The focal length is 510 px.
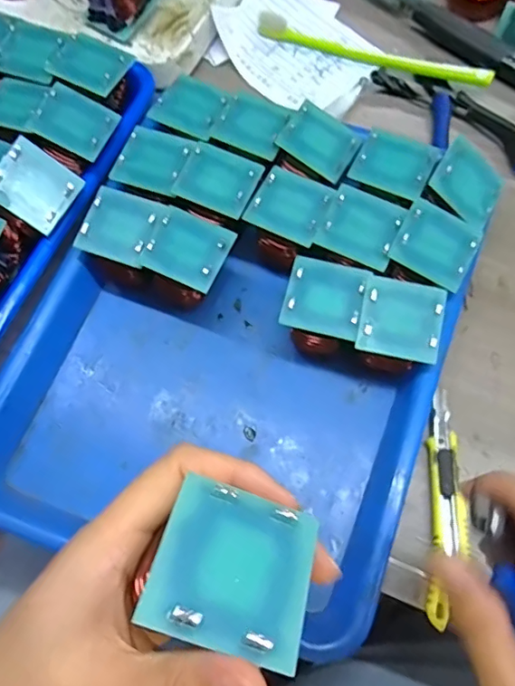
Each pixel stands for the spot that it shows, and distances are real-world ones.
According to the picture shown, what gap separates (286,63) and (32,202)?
24.2cm

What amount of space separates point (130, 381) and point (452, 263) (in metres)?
0.21

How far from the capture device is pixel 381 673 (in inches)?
16.24

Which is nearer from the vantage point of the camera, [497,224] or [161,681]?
[161,681]

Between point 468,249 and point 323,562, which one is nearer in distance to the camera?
point 323,562

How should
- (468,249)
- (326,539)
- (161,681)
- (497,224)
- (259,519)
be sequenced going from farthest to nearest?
(497,224), (468,249), (326,539), (259,519), (161,681)

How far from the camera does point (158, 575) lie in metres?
0.13

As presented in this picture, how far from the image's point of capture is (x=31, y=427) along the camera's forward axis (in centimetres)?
32.2

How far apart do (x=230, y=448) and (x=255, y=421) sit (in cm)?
2.4

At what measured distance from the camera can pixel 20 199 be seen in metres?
0.34

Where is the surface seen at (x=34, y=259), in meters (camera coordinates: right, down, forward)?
(-0.146, -0.054, 0.344)

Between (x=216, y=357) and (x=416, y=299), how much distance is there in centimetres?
13.1

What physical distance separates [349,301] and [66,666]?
23.0 centimetres

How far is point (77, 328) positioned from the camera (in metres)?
0.35

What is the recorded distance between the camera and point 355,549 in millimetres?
284

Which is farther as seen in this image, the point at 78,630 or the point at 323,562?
the point at 323,562

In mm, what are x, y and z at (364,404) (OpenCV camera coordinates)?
(68, 40, 324)

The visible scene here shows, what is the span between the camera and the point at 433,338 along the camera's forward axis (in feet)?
0.96

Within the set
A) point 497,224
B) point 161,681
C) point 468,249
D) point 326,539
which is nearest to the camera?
point 161,681

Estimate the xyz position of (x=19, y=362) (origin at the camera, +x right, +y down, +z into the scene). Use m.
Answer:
(-0.147, 0.013, 0.315)

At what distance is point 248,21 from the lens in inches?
18.22

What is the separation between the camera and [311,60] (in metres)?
0.45

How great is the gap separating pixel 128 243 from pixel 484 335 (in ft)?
0.78
